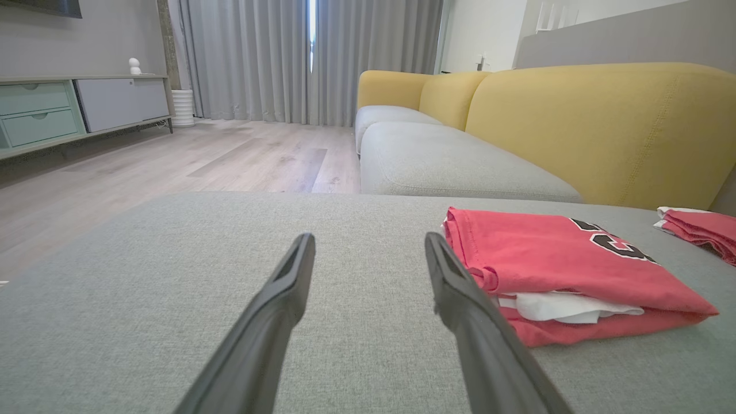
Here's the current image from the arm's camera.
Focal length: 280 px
Which is the far one, the low cabinet at 75,108 or the spot at pixel 108,154?
A: the spot at pixel 108,154 B: the low cabinet at 75,108
-> A
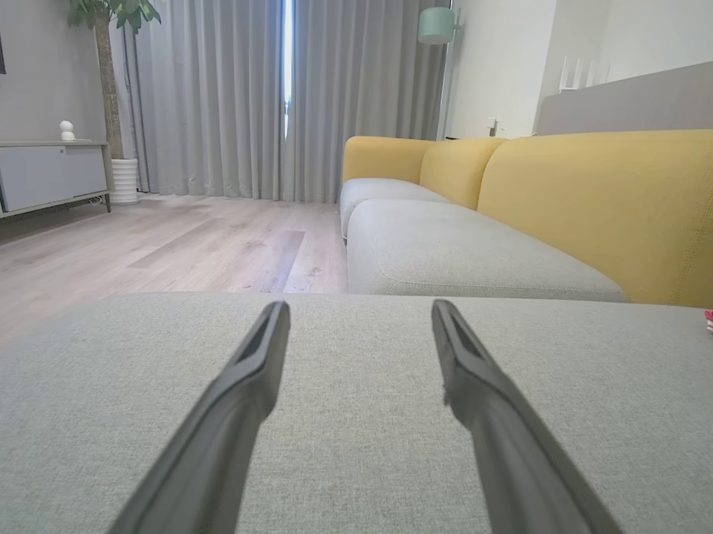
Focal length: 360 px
Which is the far one, the spot at pixel 252,44 or the spot at pixel 35,34?
A: the spot at pixel 35,34 B: the spot at pixel 252,44
-> B
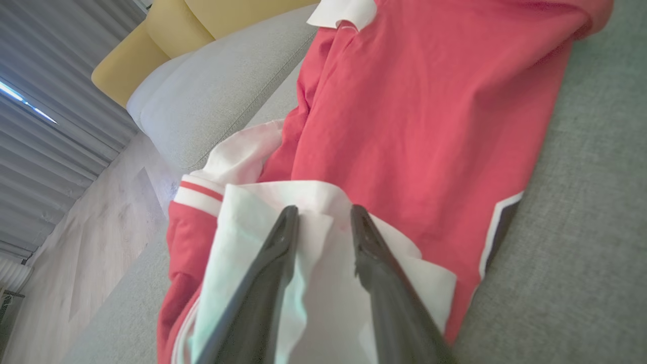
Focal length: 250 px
Which is the far one, the spot at pixel 341,69 or the spot at pixel 60,334?
A: the spot at pixel 341,69 B: the spot at pixel 60,334
-> B
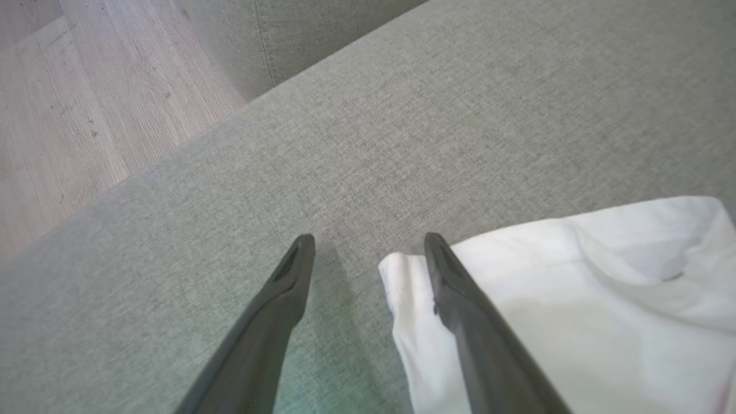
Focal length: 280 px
Which is the far one, the spot at pixel 268,23 or the spot at pixel 298,373?
A: the spot at pixel 298,373 B: the spot at pixel 268,23
-> B
